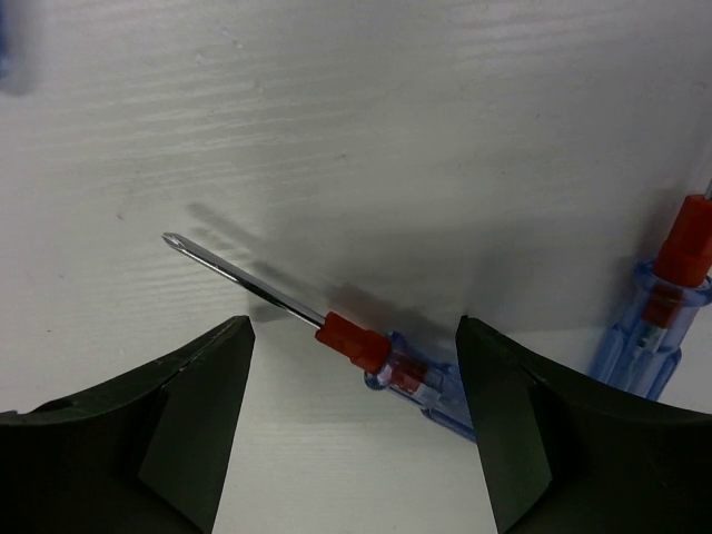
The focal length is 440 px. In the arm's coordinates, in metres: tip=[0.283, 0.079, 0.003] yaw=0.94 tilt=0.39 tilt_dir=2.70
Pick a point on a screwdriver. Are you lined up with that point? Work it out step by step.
Screwdriver: pixel (378, 354)
Spot straight below the gripper: (352, 326)
Gap right in the image ≈ 0.009 m
Gap up in the image ≈ -0.001 m
Image right, in the arm's axes = (cos(yaw), sin(yaw)) = (cos(0.94), sin(0.94)) = (0.590, 0.808)
Image up, in the arm's axes = (-sin(yaw), cos(yaw)) = (-0.808, 0.590)
Move = gap right × image right + gap up × image up = 0.009 × (0.590, 0.808) + (-0.001) × (-0.808, 0.590) = (0.006, 0.007) m
Goal = tip + move = (0.283, 0.079) + (0.006, 0.007) = (0.289, 0.086) m
Distance to move = √(0.006² + 0.007²) = 0.009 m
Lined up (within 0.02 m)? 0.009 < 0.02, so yes
